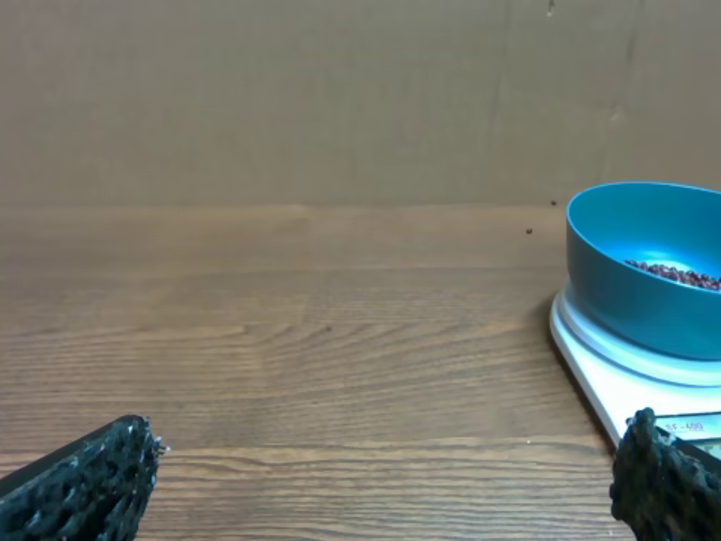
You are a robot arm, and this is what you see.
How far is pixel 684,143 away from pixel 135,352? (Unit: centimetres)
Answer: 63.5cm
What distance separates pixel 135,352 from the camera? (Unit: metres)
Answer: 0.377m
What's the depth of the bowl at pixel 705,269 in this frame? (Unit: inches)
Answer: 14.6in
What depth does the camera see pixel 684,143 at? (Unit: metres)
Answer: 0.569m
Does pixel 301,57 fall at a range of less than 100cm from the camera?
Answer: yes
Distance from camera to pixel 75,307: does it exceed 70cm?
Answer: no
